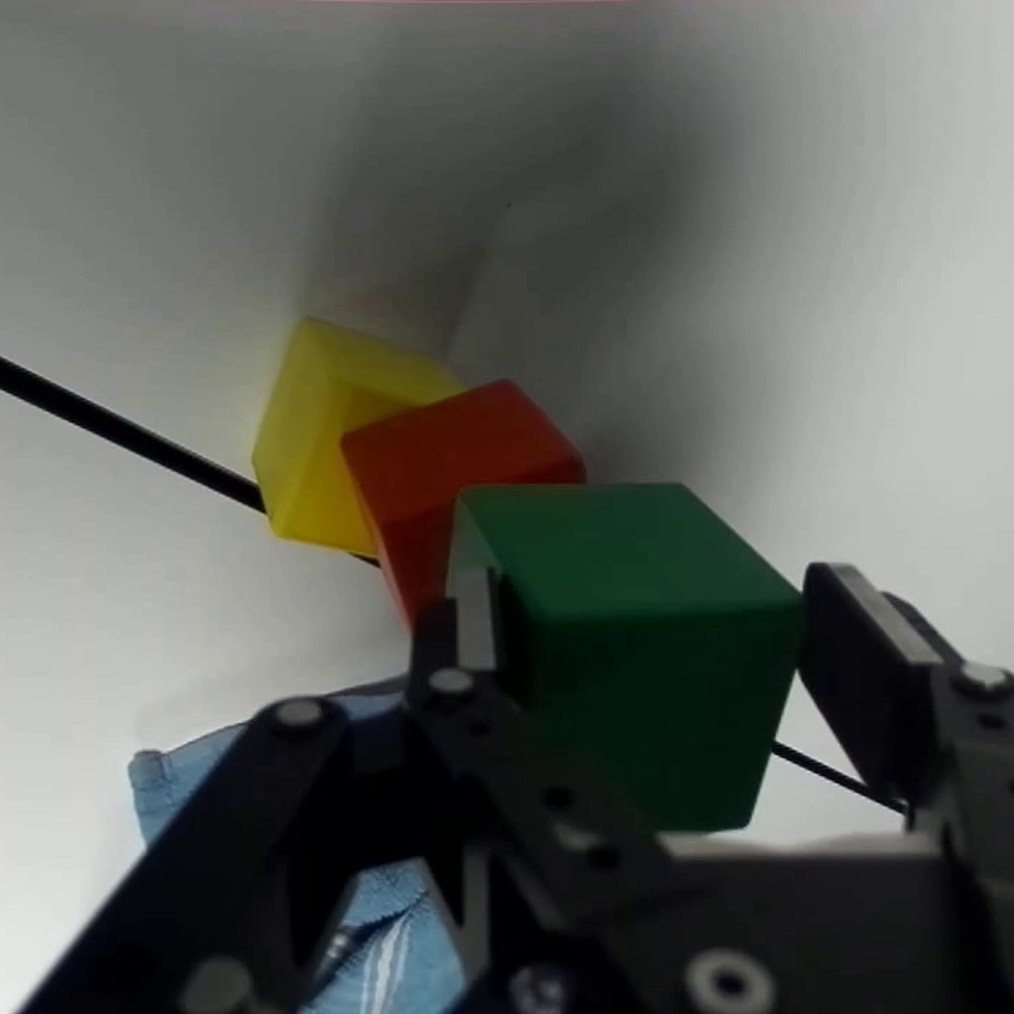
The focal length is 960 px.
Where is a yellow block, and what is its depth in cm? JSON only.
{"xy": [357, 382], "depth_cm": 25.1}
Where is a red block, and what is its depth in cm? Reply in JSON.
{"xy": [469, 441], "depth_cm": 23.5}
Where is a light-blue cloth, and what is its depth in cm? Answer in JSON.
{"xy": [395, 959], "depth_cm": 36.2}
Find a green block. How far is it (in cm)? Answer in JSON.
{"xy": [651, 610], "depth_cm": 15.1}
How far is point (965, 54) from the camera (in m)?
0.31
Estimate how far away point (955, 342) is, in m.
0.37
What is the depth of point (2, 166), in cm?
24.8
